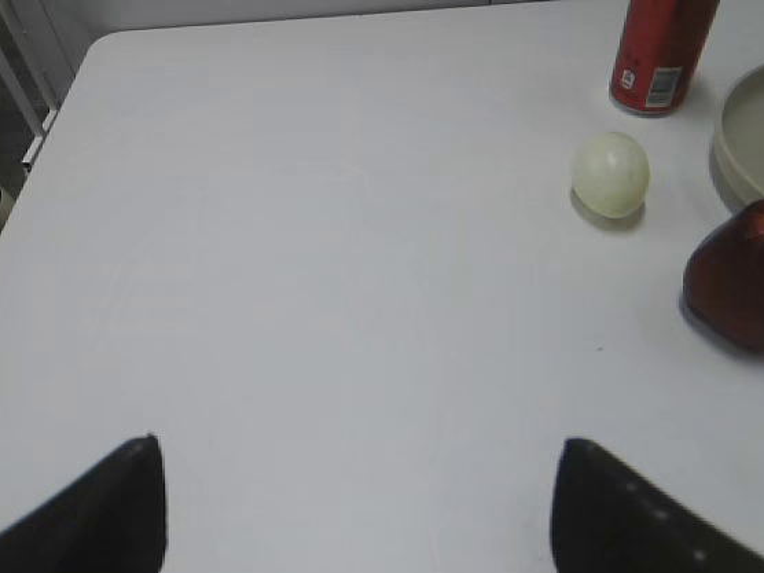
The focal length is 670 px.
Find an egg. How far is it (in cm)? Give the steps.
Location: (610, 165)
Endpoints: (610, 132), (610, 217)
Span in pixels = 217 − 132 = 85 px
Real span ≈ 5.1 cm
Distance = focal length × real span ÷ span in pixels = 670 × 5.1 ÷ 85 = 40.2 cm
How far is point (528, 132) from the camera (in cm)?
48.7
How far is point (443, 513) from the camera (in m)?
0.327
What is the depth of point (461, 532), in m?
0.321
